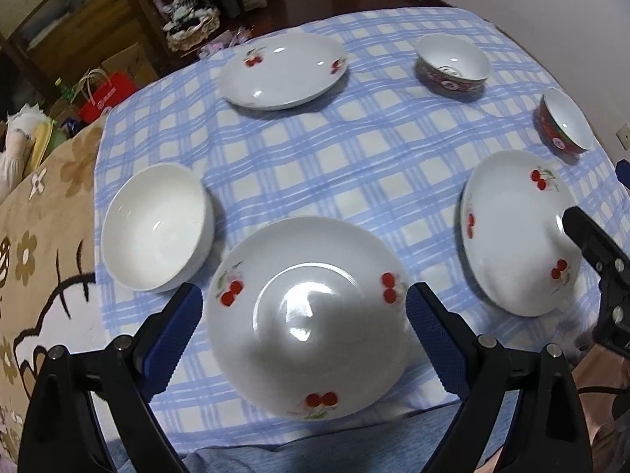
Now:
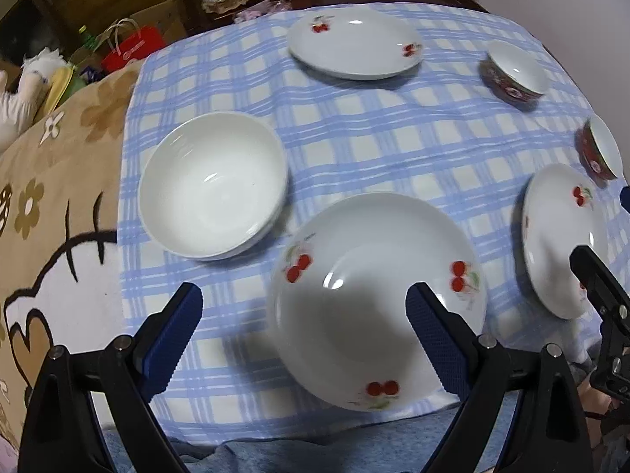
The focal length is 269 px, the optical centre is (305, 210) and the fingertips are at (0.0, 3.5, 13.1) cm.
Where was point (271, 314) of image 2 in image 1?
[211, 336]
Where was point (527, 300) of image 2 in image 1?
[482, 302]
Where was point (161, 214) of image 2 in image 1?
[121, 258]
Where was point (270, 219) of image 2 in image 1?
[194, 254]
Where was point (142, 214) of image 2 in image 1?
[104, 259]
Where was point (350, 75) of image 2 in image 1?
[272, 106]
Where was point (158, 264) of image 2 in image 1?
[128, 298]
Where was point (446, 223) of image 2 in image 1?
[367, 239]
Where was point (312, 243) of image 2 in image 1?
[240, 270]
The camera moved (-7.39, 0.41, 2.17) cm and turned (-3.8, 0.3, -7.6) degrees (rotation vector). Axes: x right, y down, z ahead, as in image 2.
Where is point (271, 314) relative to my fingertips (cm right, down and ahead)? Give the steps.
Same point in image 1: (211, 336)
Lens distortion: too large to triangulate
Depth: about 20.0 cm
Right of the camera: about -2.6 cm
Down from the camera: about 8.2 cm
Offset = (right, down, depth) - fingertips = (-2.6, 8.2, 20.0) - (0.0, 3.5, 13.1) = (-2.6, 4.7, 6.9) cm
Is that point where the fingertips would close? no
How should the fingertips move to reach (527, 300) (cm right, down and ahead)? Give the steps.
Same point in image 1: (482, 302)
Lens distortion: too large to triangulate
Depth: about 20.1 cm
Right of the camera: about 23.9 cm
Down from the camera: about 9.6 cm
Offset = (right, down, depth) - fingertips = (23.9, 9.6, 20.1) - (0.0, 3.5, 13.1) = (23.9, 6.1, 7.0) cm
Is that point where the fingertips would close? no
